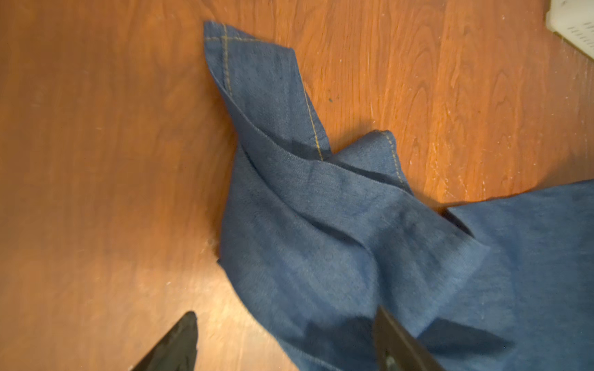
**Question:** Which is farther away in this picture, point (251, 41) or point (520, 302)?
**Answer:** Point (520, 302).

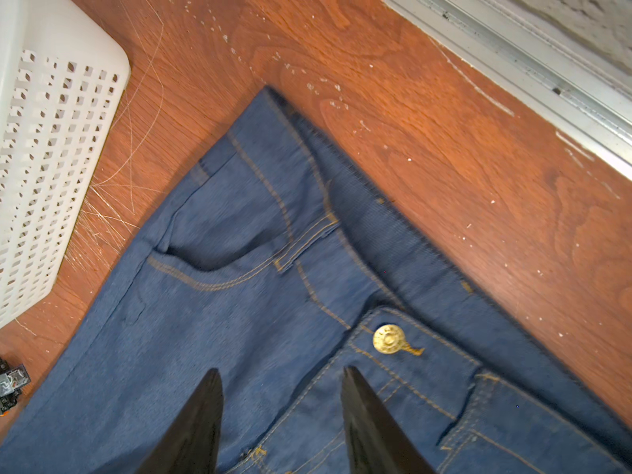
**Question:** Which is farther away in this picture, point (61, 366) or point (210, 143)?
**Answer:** Point (61, 366).

